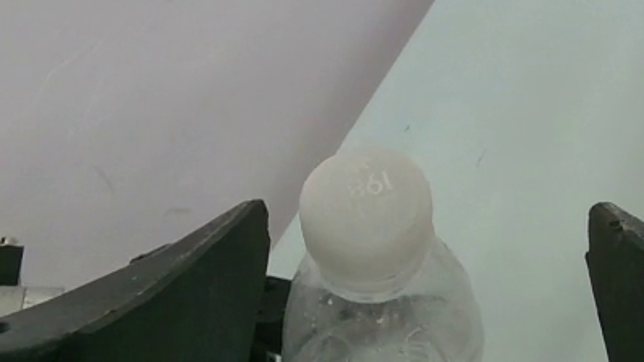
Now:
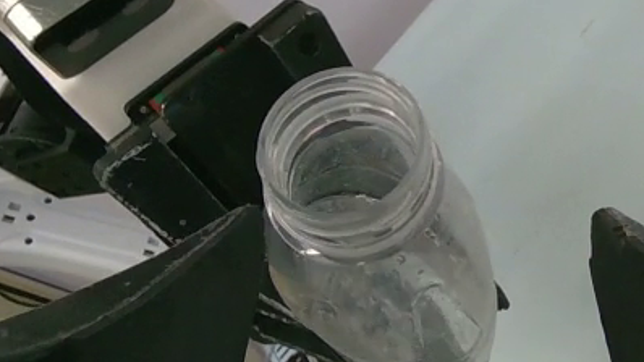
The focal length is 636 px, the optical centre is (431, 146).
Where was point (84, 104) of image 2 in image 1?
hidden
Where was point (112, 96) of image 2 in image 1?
hidden
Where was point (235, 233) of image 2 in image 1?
on the gripper
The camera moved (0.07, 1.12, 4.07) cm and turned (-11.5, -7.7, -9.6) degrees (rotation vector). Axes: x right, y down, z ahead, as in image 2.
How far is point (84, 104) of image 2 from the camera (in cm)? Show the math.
Same point in image 1: hidden, so can't triangulate
Estimated depth ≈ 19.8 cm
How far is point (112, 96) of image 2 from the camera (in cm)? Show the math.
Same point in image 1: hidden, so can't triangulate
Estimated depth ≈ 20.1 cm
